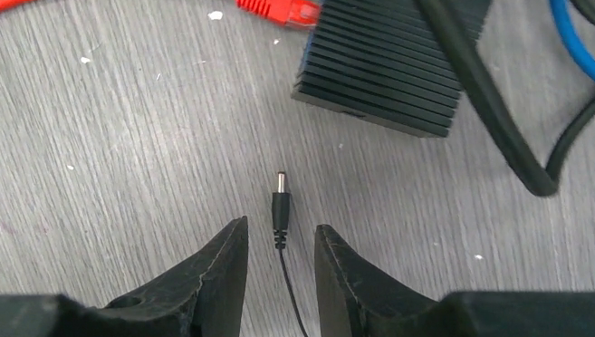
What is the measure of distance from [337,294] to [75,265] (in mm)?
157

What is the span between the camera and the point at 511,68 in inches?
7.57

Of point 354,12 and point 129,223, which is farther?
point 129,223

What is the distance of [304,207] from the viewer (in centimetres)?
19.1

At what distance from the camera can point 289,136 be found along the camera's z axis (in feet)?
0.612

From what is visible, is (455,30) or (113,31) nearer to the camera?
(455,30)

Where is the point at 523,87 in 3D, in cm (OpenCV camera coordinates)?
(11.0, -3.9, 19.4)

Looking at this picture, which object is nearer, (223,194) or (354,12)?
(354,12)

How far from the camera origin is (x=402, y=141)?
0.629 ft

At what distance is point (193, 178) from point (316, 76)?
2.94 inches

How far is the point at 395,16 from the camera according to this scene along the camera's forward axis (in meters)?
0.161

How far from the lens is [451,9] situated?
8.7cm

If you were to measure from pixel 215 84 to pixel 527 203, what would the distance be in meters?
0.166

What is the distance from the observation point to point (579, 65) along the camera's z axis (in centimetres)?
18.2

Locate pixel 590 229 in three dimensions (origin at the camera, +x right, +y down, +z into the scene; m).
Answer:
(0.152, 0.032, 0.205)

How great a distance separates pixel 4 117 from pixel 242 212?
0.117 meters

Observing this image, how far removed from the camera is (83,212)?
0.182 meters

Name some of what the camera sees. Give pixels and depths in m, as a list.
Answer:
- black switch [398,48]: 0.161 m
- small black barrel plug [281,204]: 0.184 m
